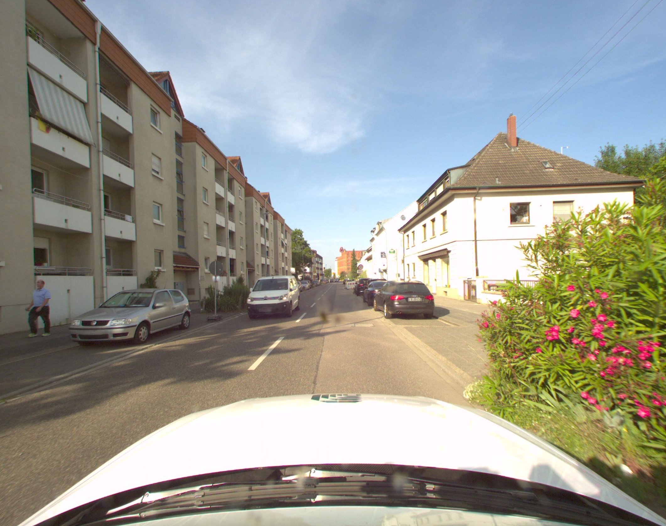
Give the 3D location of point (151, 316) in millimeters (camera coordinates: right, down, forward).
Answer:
(-4920, 1449, 8203)

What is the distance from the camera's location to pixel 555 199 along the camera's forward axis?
64.2ft

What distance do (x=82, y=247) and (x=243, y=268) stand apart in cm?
2107

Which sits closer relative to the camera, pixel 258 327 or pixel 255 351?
pixel 255 351

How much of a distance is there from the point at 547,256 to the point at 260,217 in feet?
137

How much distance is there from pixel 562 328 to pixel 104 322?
8869 mm

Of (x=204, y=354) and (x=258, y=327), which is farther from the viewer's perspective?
(x=258, y=327)

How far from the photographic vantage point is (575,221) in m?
3.13

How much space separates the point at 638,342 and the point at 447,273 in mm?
21254

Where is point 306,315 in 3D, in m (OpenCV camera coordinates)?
(-1.12, 2.21, 12.69)

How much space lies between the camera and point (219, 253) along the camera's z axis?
27.3m

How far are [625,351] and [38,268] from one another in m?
15.3

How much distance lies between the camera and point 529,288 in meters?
2.99

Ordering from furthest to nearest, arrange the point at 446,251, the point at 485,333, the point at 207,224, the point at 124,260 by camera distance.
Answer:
the point at 207,224 → the point at 446,251 → the point at 124,260 → the point at 485,333

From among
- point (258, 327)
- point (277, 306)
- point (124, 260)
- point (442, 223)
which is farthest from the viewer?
point (442, 223)

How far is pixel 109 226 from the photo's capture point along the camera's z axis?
46.7 feet

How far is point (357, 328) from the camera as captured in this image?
913 cm

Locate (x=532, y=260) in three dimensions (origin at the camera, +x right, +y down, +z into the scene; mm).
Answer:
(2461, -27, 3767)

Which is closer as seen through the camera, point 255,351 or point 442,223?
point 255,351

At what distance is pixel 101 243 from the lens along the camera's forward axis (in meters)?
13.6

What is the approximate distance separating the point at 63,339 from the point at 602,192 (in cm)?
2773

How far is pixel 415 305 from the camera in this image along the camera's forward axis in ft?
34.7

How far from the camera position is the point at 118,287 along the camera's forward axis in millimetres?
14499
